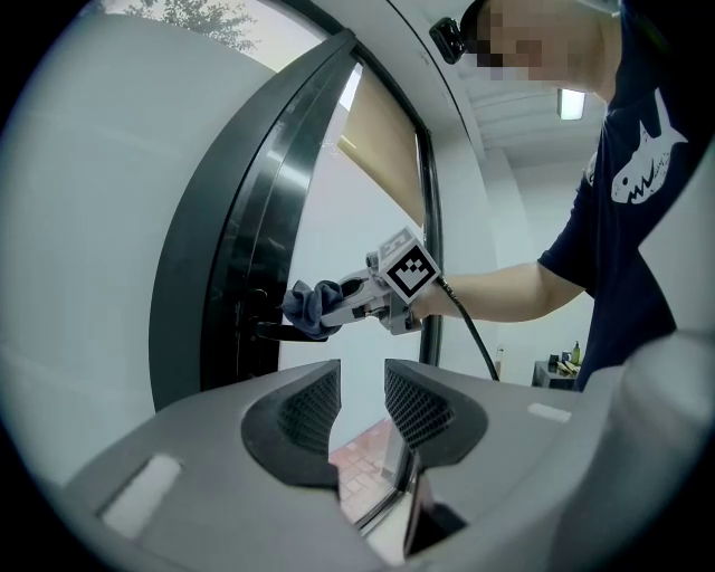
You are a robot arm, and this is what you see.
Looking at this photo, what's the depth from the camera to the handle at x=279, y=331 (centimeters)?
About 22.3 centimeters from the camera.
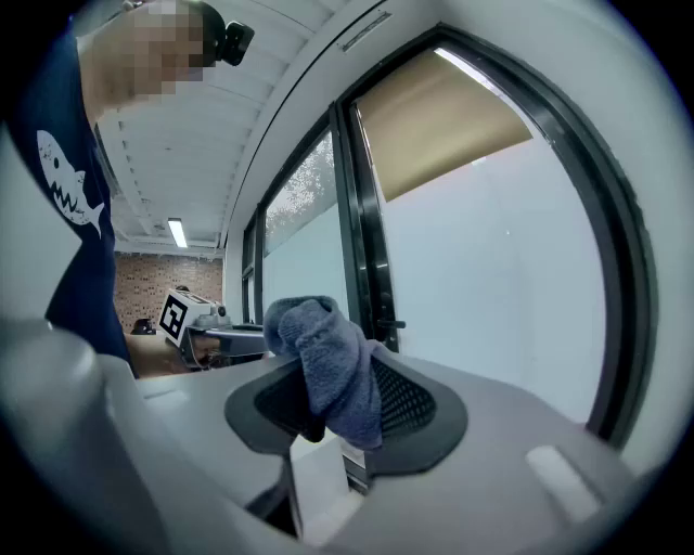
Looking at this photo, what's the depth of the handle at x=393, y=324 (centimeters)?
About 52.6 centimeters from the camera.
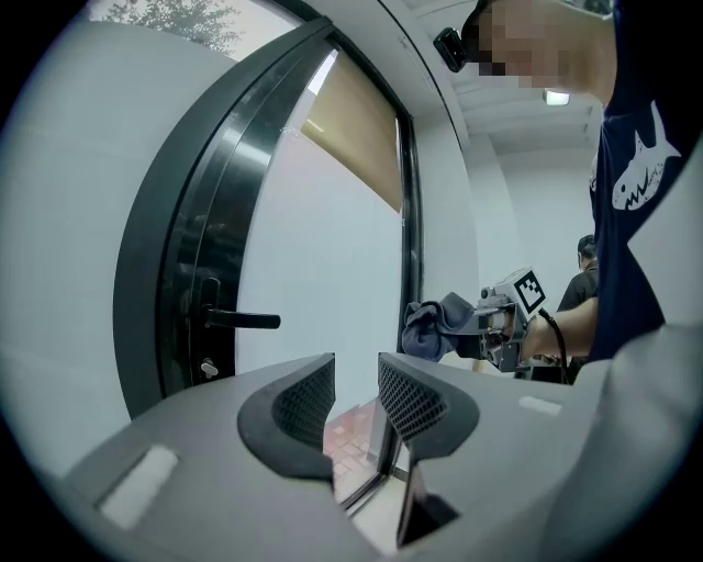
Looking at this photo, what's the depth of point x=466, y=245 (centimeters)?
About 73.2 centimeters from the camera.
